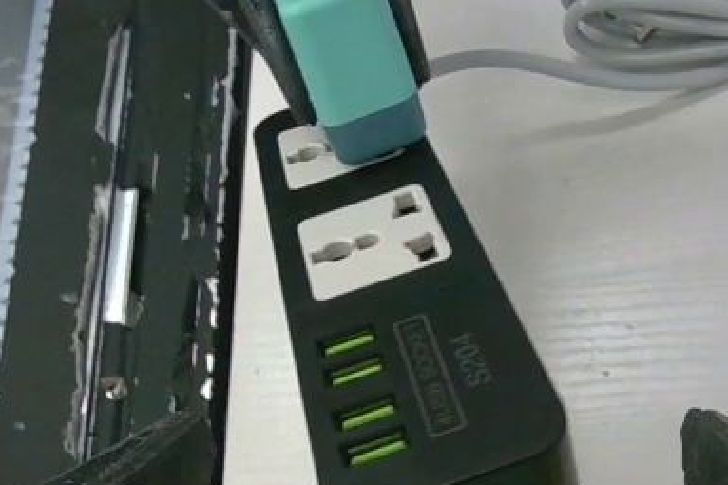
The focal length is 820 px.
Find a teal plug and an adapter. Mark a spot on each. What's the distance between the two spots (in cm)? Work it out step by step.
Teal plug: at (333, 8), depth ≈ 19.5 cm
Adapter: at (434, 415), depth ≈ 15.9 cm
Gap across the image ≈ 9.7 cm
Depth gap = 19.5 - 15.9 = 3.6 cm
Total distance = sqrt(gap across the image^2 + depth gap^2) = sqrt(9.7^2 + 3.6^2) = 10.3 cm
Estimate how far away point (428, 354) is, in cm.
17.0
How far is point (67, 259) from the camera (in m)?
0.398
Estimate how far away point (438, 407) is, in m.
0.160
